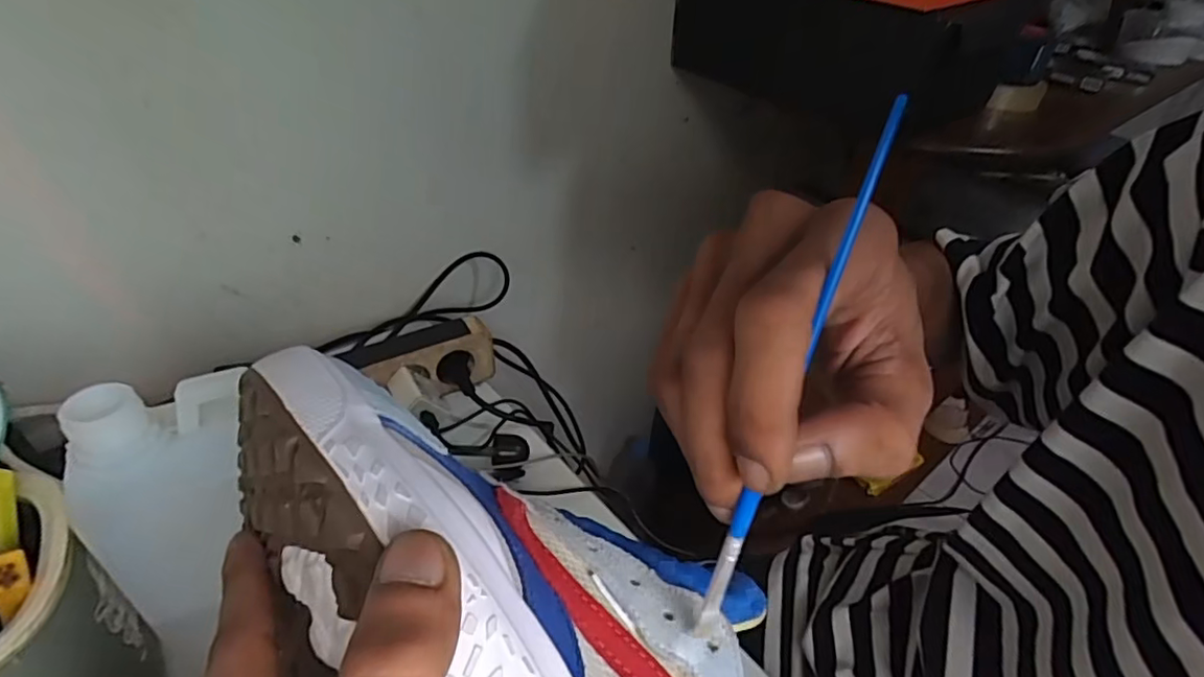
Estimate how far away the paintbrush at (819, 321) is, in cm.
16.8
